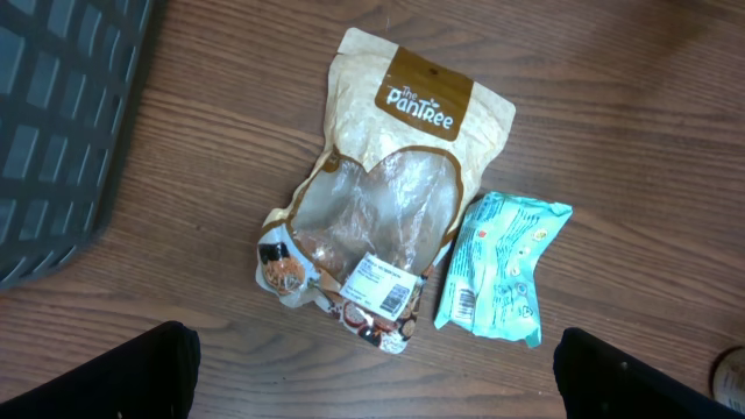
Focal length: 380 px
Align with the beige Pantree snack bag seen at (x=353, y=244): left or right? left
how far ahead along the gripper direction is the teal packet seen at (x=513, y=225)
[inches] approx. 7.1 in
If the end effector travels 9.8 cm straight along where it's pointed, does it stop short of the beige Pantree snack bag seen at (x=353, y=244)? yes
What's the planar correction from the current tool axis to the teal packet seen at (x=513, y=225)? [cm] 10.6 cm right, 6.4 cm down
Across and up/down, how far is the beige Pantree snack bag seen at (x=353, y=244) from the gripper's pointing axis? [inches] 0.6 in left, 2.8 in down
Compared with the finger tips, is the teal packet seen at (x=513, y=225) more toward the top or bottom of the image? top
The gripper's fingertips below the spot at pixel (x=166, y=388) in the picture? no
